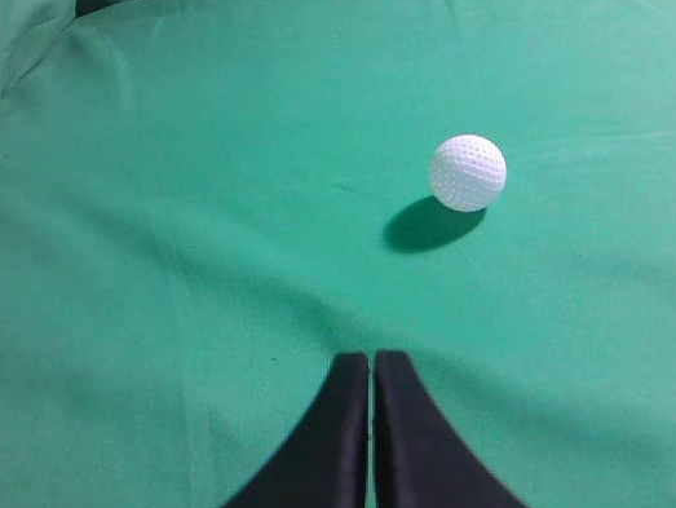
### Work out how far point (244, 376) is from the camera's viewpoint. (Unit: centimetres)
Maybe 27.8 cm.

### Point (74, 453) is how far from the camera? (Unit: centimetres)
Around 26.7 cm.

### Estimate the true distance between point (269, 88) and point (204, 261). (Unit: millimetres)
approx 162 mm

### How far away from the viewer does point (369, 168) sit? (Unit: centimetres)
That's 36.4 cm.

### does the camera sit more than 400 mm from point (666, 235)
No

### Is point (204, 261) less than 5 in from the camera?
No

